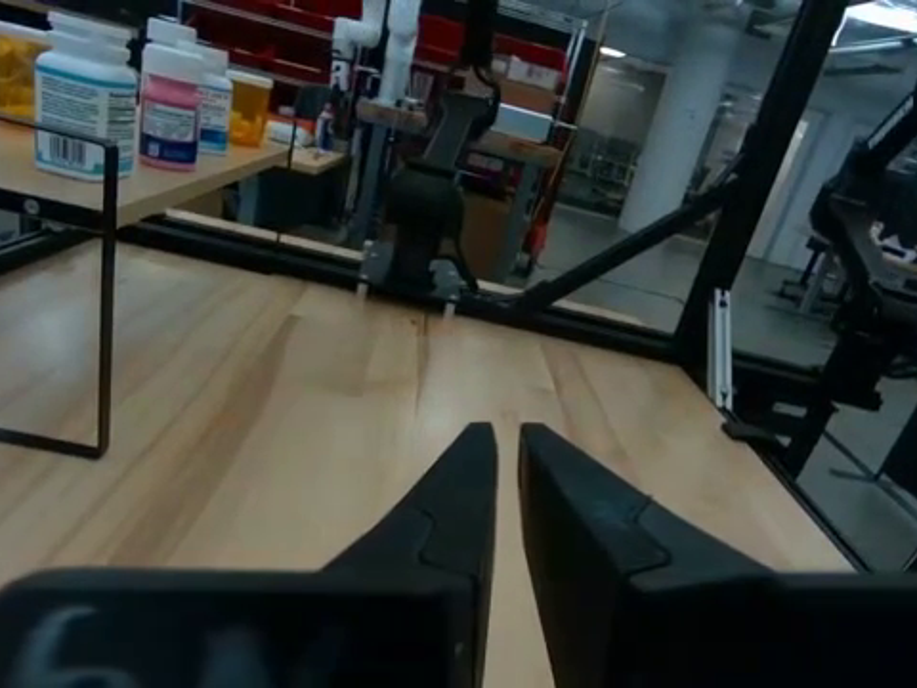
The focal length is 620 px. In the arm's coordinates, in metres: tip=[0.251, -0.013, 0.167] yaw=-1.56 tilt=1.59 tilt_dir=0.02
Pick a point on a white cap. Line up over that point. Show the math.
White cap: pixel (169, 64)
Going straight down, the gripper lands: below the image
Offset right in the image ≈ -0.226 m
Offset up in the image ≈ 0.356 m
Image right, in the arm's axes = (cos(yaw), sin(yaw)) = (cos(-1.56), sin(-1.56)) = (0.011, -1.000)
Image up, in the arm's axes = (-sin(yaw), cos(yaw)) = (1.000, 0.011)
Move = offset right * image right + offset up * image up = -0.226 * (0.011, -1.000) + 0.356 * (1.000, 0.011) = (0.354, 0.230) m
Goal = tip + move = (0.251, -0.013) + (0.354, 0.230) = (0.605, 0.217) m
Length of the move = sqrt(0.354^2 + 0.230^2) = 0.422 m
Lined up already (within 0.02 m)? 0.422 >= 0.02, so no
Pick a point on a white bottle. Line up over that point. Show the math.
White bottle: pixel (83, 73)
Going straight down, the gripper lands: below the image
Offset right in the image ≈ -0.233 m
Offset up in the image ≈ 0.270 m
Image right, in the arm's axes = (cos(yaw), sin(yaw)) = (cos(-1.56), sin(-1.56)) = (0.011, -1.000)
Image up, in the arm's axes = (-sin(yaw), cos(yaw)) = (1.000, 0.011)
Move = offset right * image right + offset up * image up = -0.233 * (0.011, -1.000) + 0.270 * (1.000, 0.011) = (0.267, 0.236) m
Goal = tip + move = (0.251, -0.013) + (0.267, 0.236) = (0.518, 0.223) m
Length of the move = sqrt(0.267^2 + 0.236^2) = 0.356 m
Lined up already (within 0.02 m)? 0.356 >= 0.02, so no
